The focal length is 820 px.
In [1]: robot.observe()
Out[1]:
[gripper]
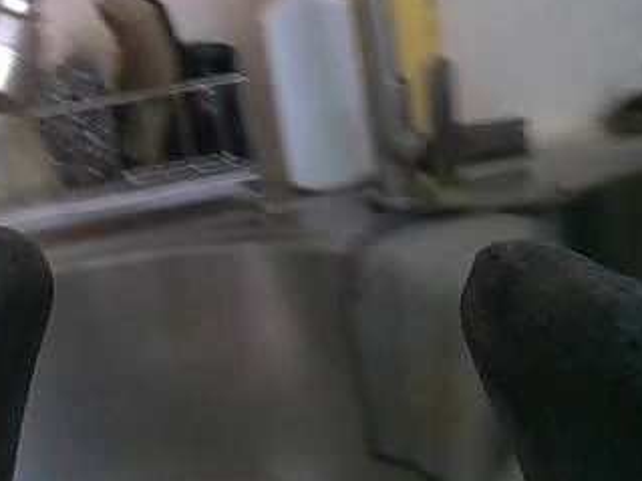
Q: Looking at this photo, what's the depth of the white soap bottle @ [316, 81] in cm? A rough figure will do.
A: It's 52cm away.
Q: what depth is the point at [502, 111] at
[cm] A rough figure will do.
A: Around 60cm.
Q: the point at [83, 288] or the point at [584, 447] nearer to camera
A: That's the point at [584, 447].
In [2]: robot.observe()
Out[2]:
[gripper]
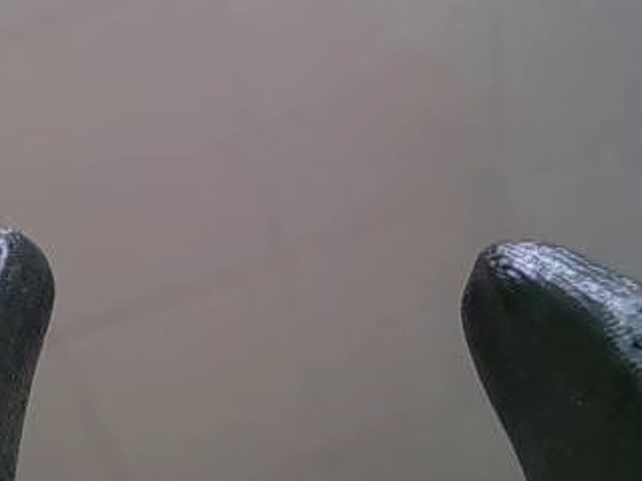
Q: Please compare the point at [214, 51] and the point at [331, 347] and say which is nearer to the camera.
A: The point at [214, 51] is closer to the camera.
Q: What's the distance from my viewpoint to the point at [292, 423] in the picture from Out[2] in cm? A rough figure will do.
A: 80cm or so.
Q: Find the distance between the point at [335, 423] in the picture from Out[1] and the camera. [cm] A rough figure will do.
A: 46cm or so.
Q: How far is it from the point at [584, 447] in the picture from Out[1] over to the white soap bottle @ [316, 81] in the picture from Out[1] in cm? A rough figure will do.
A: 45cm
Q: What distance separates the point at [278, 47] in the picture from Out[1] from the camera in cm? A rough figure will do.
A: 51cm from the camera.
